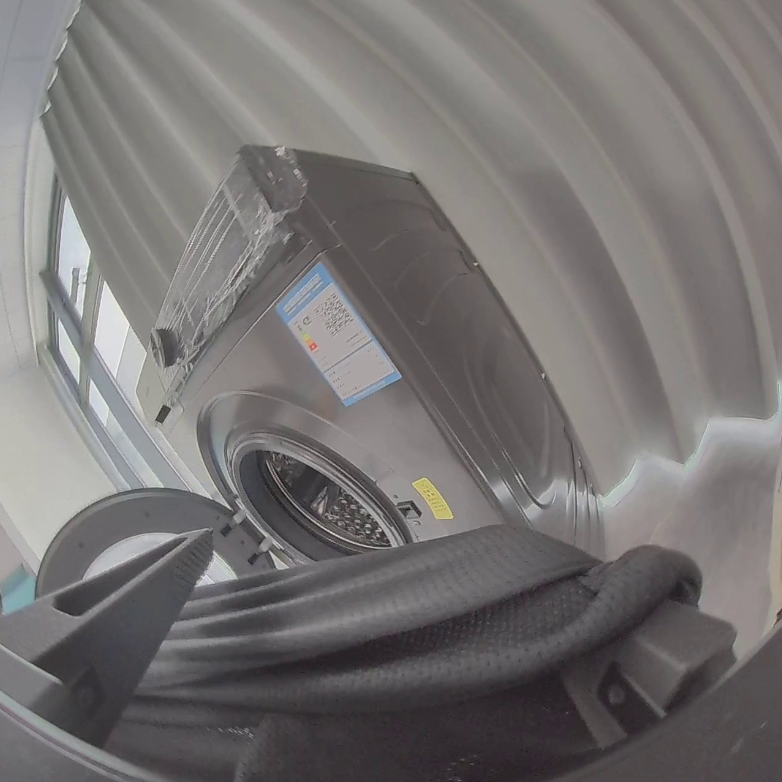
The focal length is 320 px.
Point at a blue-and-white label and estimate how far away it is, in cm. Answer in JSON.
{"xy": [332, 333], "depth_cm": 25.8}
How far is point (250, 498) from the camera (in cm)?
53.4
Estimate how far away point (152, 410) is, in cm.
55.3
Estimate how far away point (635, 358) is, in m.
0.493
